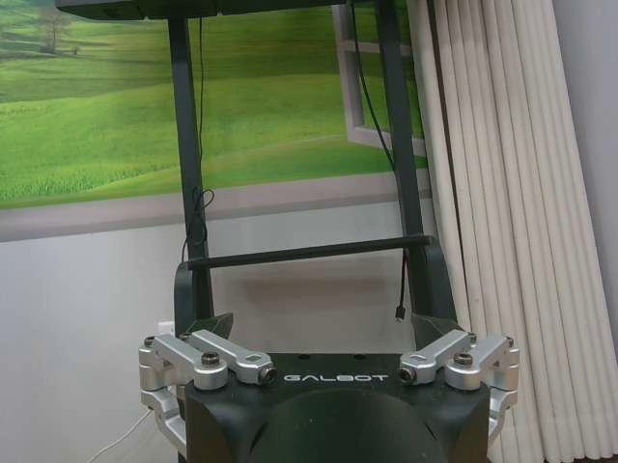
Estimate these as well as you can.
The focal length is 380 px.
The estimated depth of the spot at pixel x=141, y=323 from the camera is 99.2 centimetres.
The depth of the spot at pixel x=394, y=49 is 91.2 centimetres.
Along the camera's viewing axis, the spot at pixel x=54, y=226 is 99.2 centimetres out.
Measured from the camera, the farther of the spot at pixel x=116, y=42 and the spot at pixel x=524, y=391 is the spot at pixel x=116, y=42.
Looking through the camera, the spot at pixel x=594, y=174 is about 92.1 centimetres away.
The camera sees the spot at pixel x=249, y=327 at a depth of 100.8 centimetres.
The spot at pixel x=394, y=49 lies at a distance from the spot at pixel x=249, y=327 of about 79.6 centimetres.
